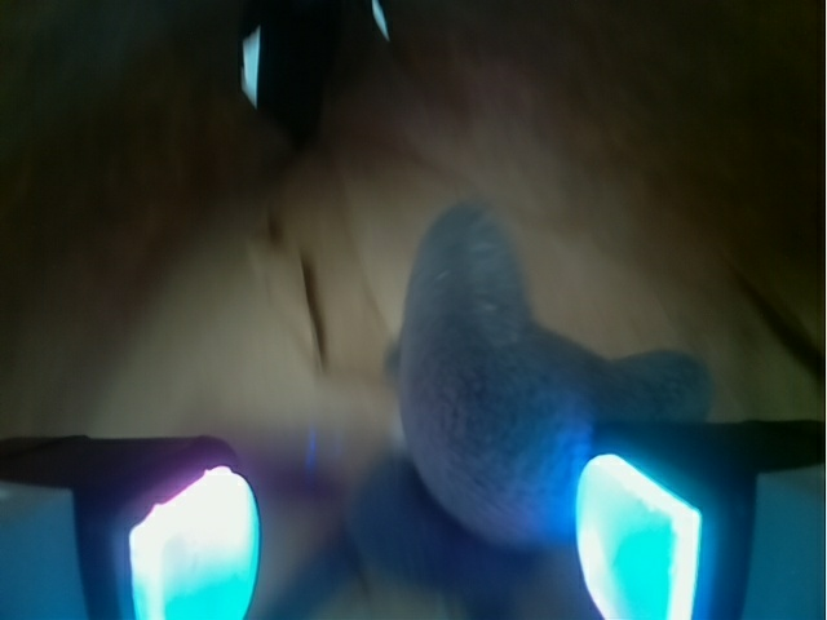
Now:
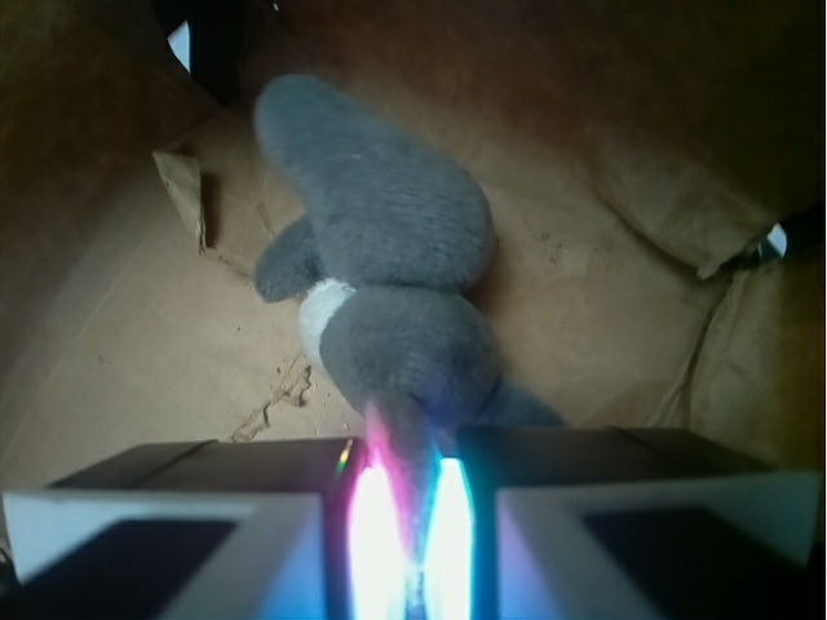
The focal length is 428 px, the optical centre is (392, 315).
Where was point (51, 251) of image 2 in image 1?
[118, 281]
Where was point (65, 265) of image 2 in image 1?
[137, 300]
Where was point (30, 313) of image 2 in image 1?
[90, 364]
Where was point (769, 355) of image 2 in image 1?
out of view
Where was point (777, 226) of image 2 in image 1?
out of view
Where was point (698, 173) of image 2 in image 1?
out of view
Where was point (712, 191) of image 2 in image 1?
out of view
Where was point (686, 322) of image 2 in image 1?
out of view
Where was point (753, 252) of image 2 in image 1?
out of view
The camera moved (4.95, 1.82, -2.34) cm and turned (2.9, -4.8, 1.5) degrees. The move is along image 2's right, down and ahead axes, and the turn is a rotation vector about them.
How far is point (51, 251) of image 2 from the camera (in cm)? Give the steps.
Match in image 1: (118, 281)
Lens distortion: too large to triangulate
Estimated depth ≈ 12.2 cm
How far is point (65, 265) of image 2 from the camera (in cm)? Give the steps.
Match in image 1: (137, 300)
Lens distortion: too large to triangulate
Estimated depth ≈ 12.4 cm
